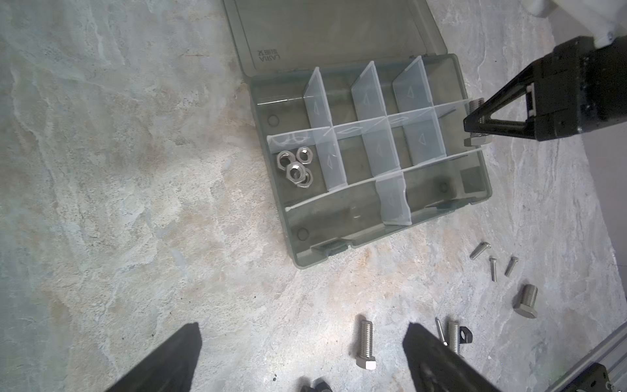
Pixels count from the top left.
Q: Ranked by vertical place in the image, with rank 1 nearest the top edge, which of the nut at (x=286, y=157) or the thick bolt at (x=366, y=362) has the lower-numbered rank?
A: The nut
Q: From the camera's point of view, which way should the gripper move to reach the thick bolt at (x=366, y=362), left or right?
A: Right
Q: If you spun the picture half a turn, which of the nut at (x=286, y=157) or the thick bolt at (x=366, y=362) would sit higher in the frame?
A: The thick bolt
